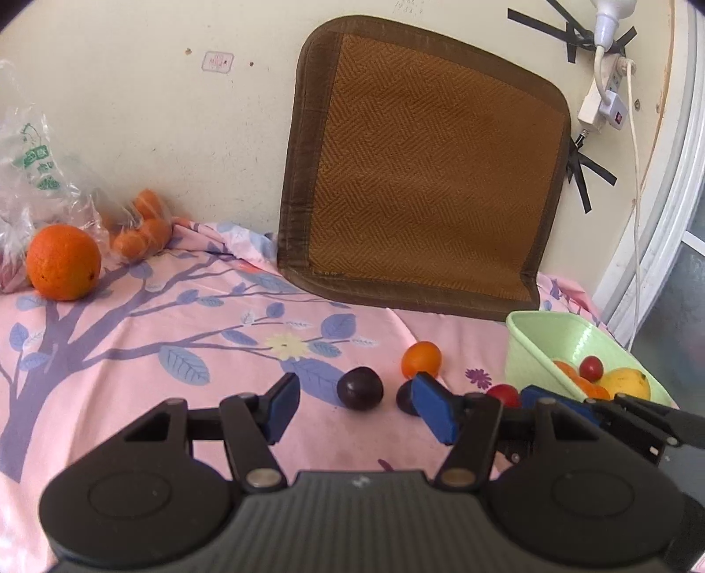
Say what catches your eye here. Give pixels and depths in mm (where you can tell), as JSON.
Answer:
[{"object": "woven brown mat", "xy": [428, 176], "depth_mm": 366}, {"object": "red tomato", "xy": [505, 393]}]

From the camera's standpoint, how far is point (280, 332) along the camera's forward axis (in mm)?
250

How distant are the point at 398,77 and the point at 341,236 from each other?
0.201 metres

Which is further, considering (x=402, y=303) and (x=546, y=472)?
(x=402, y=303)

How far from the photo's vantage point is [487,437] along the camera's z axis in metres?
0.073

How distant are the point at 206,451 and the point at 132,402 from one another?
0.055 metres

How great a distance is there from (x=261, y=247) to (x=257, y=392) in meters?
0.199

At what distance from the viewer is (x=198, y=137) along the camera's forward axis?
0.985ft

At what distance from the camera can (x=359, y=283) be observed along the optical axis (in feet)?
1.151

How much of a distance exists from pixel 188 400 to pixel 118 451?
0.117 metres

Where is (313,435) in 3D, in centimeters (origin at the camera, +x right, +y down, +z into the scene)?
(-2.6, 7.4, 17.3)

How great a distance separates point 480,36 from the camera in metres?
0.288

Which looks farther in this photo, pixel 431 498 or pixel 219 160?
pixel 219 160

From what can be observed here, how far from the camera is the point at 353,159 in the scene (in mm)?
343

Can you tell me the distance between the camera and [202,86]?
26.9cm

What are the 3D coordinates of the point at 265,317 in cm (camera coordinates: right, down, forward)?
(-7.7, 1.1, 26.1)

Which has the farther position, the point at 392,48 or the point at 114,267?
the point at 392,48

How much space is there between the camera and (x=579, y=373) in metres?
0.301
